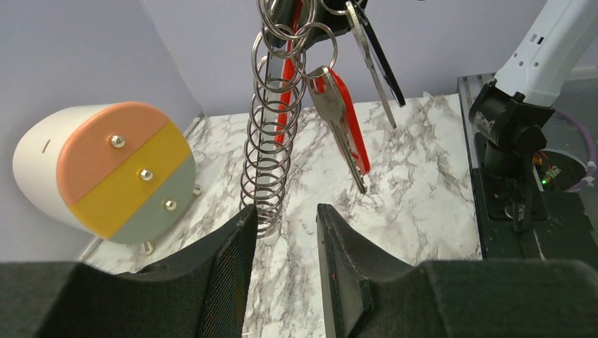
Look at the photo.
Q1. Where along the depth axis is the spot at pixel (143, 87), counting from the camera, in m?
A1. 0.775 m

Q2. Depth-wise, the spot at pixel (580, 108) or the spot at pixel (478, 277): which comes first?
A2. the spot at pixel (478, 277)

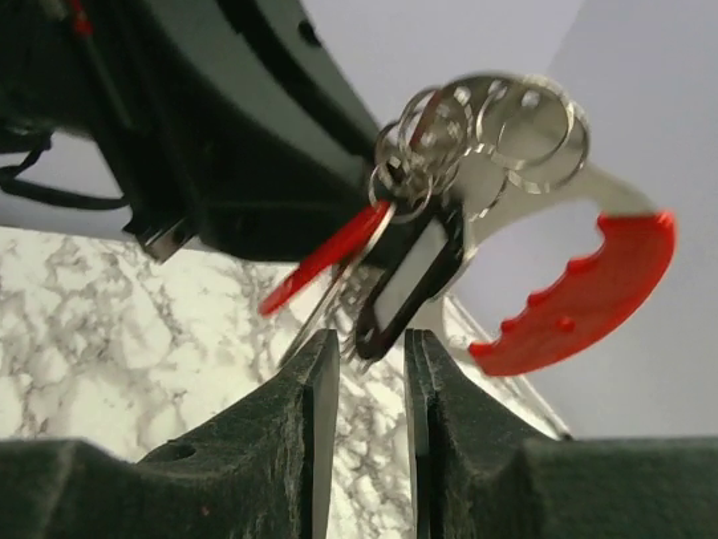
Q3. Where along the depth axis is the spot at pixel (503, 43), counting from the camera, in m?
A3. 0.820 m

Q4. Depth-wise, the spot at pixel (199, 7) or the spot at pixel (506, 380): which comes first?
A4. the spot at pixel (199, 7)

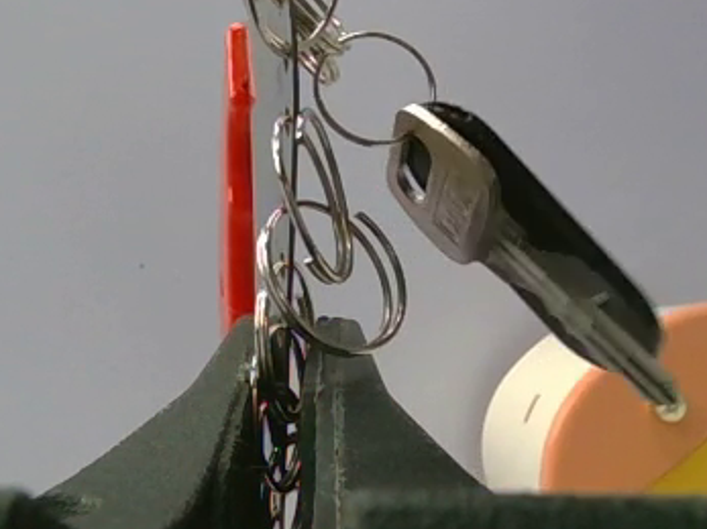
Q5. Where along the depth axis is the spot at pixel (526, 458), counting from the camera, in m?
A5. 0.595 m

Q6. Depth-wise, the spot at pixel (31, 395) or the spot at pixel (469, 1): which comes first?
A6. the spot at pixel (31, 395)

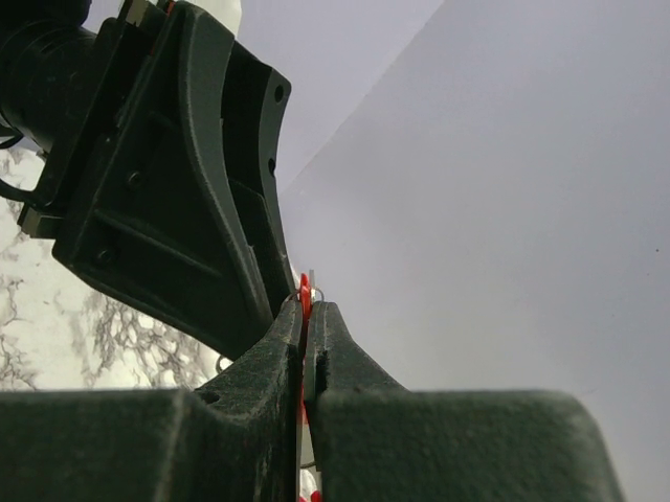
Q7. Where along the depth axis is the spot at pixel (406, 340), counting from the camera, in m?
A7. 0.765 m

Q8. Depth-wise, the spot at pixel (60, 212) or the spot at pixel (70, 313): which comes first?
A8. the spot at pixel (60, 212)

